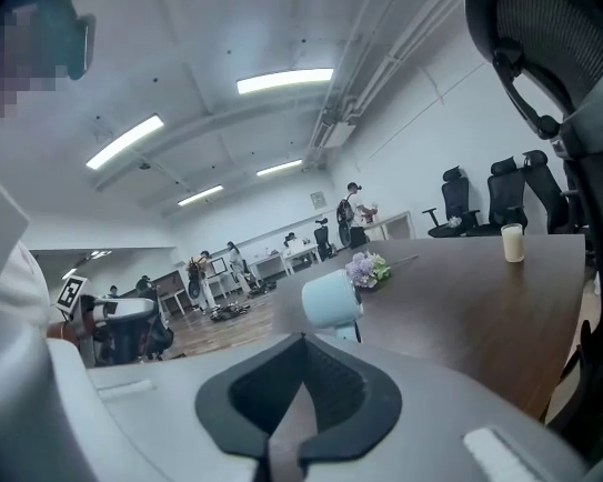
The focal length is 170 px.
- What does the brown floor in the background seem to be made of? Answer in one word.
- Wood
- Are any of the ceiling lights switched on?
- Yes, several ceiling lights are switched on.
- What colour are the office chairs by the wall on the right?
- The office chairs are black.
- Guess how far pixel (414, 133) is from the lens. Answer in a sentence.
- Looking through the camera, pixel (414, 133) is about 7.2 feet away.
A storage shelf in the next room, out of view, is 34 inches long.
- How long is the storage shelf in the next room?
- 34 inches
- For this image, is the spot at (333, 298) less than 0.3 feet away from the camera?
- no
